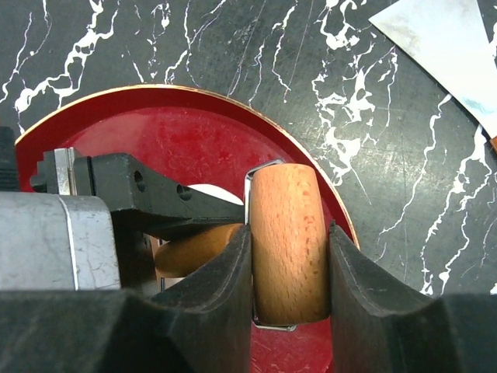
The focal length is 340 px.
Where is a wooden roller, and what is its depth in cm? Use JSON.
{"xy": [287, 225], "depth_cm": 12.3}
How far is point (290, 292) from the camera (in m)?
0.119
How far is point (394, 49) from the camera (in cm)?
25.5
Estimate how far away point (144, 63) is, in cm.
26.4
